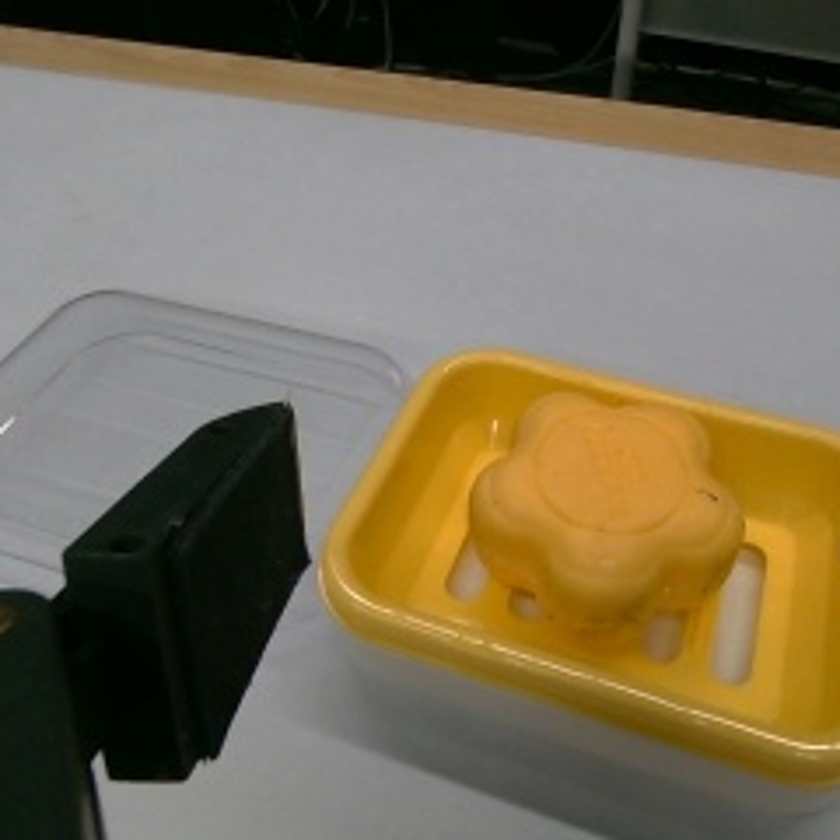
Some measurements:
- What's the as-the-crow-flies distance from the flower-shaped orange soap at pixel 607,519 to the lid at pixel 138,365?
- 18.6cm.
- would the flower-shaped orange soap at pixel 607,519 be more than 12cm across
(Y/N)
- N.
- i need the depth for the lid at pixel 138,365
- 26.8cm.
